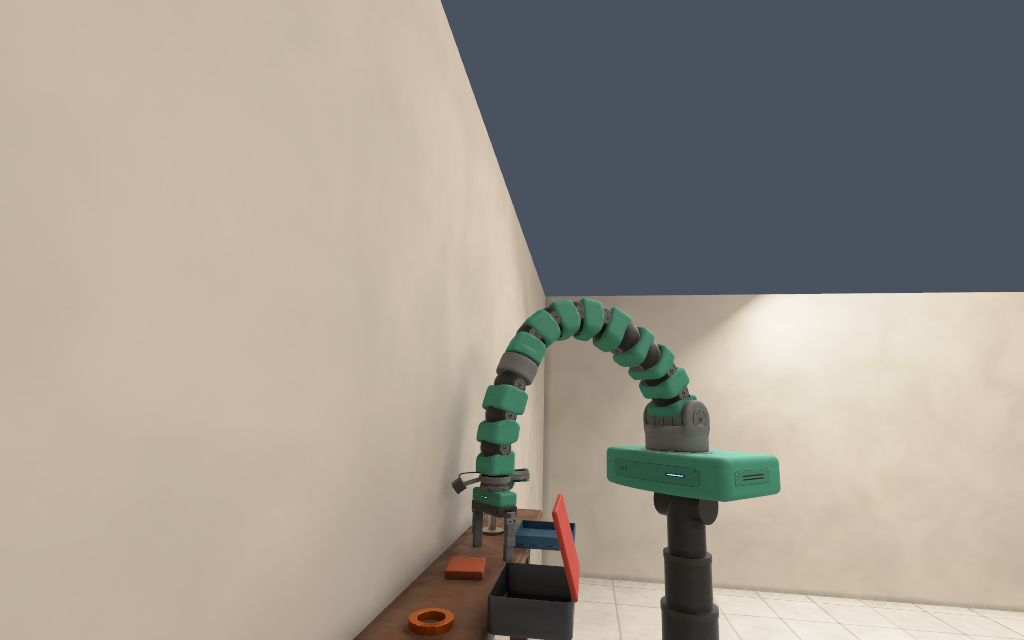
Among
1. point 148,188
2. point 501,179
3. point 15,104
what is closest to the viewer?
point 15,104

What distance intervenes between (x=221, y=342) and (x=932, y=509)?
159.45 inches

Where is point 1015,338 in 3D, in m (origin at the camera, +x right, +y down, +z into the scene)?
(3.269, 0.120, 3.114)

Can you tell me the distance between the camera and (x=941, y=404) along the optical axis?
10.191 ft

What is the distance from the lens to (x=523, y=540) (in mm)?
1092

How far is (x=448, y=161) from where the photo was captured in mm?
1090

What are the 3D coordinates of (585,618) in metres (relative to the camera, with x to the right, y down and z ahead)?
(0.396, 1.610, 2.586)

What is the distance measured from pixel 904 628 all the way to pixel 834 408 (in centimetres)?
123.5

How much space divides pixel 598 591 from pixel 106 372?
3244 mm

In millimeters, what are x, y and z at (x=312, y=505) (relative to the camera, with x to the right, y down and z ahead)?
(-228, 212, 547)

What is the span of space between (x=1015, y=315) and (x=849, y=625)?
2300mm

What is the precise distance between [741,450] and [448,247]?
9.598 feet

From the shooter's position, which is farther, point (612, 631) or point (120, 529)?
point (612, 631)

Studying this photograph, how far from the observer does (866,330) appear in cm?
325.8

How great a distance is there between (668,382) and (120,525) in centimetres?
114.5

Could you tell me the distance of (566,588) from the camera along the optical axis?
2.628 ft

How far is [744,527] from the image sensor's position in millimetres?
3144

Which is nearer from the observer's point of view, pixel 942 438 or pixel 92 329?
pixel 92 329

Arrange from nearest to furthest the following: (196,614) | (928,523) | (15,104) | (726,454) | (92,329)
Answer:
(15,104) < (92,329) < (196,614) < (726,454) < (928,523)

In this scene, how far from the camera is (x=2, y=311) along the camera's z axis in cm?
25.7

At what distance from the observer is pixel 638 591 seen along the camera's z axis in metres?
3.003

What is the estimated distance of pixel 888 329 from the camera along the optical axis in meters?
3.238

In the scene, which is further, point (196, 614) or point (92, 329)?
point (196, 614)
